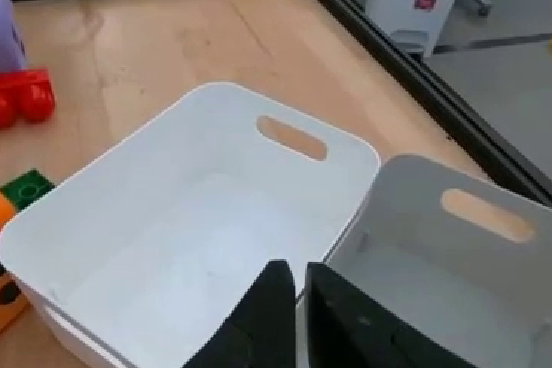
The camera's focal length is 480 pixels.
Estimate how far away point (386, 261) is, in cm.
34.0
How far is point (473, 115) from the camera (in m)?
0.449
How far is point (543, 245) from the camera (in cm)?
28.6
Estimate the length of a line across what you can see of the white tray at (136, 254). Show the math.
Actual size ≈ 20.3 cm
Edge pixels: (51, 327), (327, 125)
Apparent size = √((327 − 51)² + (327 − 125)²) = 342 px
